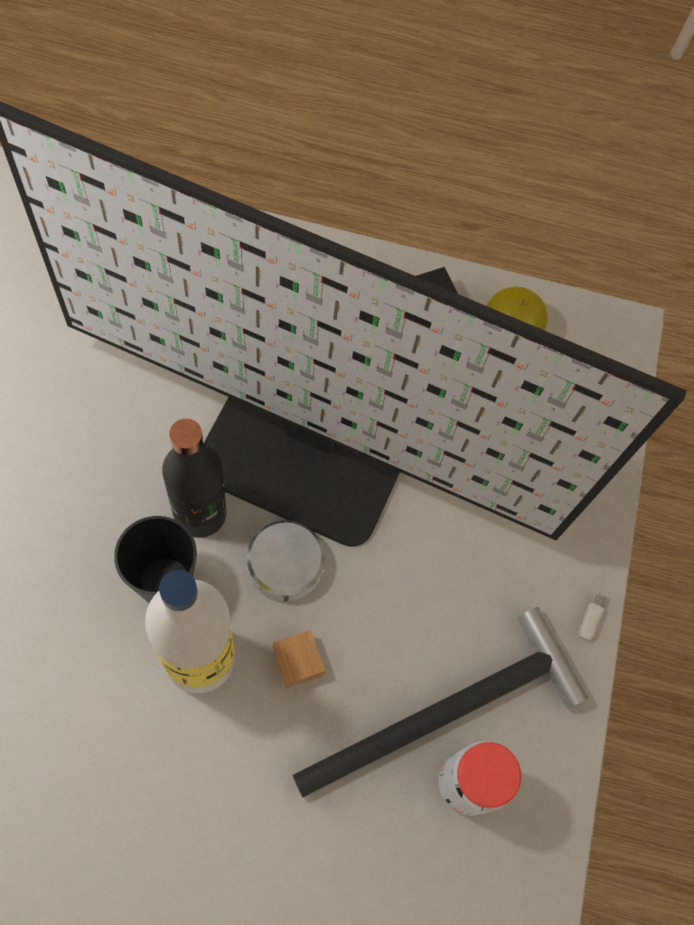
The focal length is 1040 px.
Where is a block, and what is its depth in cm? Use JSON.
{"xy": [298, 658], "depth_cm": 109.1}
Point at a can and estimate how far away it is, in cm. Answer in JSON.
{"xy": [286, 560], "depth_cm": 112.3}
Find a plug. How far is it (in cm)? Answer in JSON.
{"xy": [592, 617], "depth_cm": 114.7}
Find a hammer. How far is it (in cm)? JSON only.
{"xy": [455, 706], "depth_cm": 108.9}
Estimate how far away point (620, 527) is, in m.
1.203
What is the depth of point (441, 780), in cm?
106.2
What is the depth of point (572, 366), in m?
0.800
